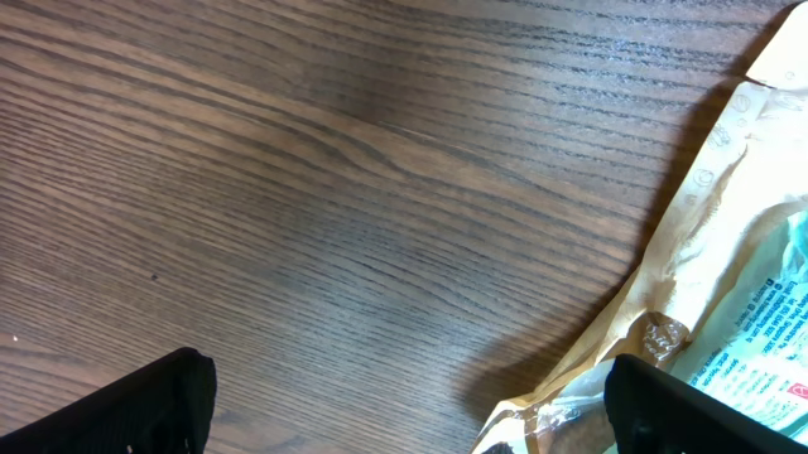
the crinkled tan packet lateral offset from jaws = Right: 115 mm.
in-hand camera vertical offset from the gripper axis to the crinkled tan packet = Up: 25 mm.
